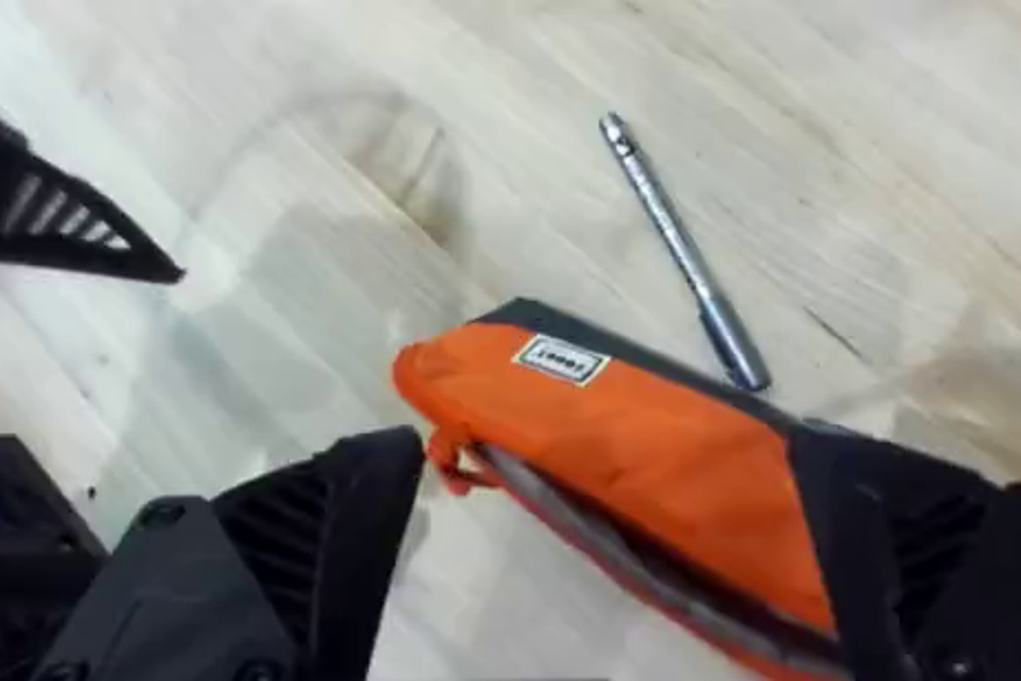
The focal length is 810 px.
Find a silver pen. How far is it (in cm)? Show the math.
Pixel: (683, 253)
Endpoints: (613, 112), (759, 395)
Span in pixels = sqrt((759 - 613)**2 + (395 - 112)**2) = 318 px
Physical span ~ 14.4 cm
Depth = focal length * physical span / span in pixels = 810 * 14.4 / 318 = 36.7 cm
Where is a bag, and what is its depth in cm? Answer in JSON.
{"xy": [635, 478], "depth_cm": 27.5}
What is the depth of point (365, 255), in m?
0.425
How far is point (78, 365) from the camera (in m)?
0.504
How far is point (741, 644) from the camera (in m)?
0.267
